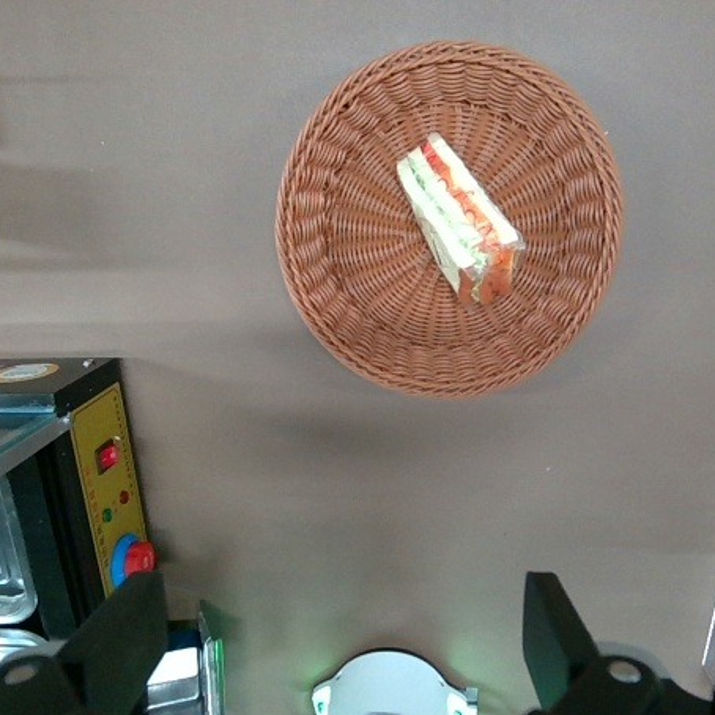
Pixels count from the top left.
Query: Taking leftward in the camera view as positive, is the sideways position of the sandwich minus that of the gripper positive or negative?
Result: negative
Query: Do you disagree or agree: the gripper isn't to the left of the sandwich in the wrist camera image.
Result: disagree
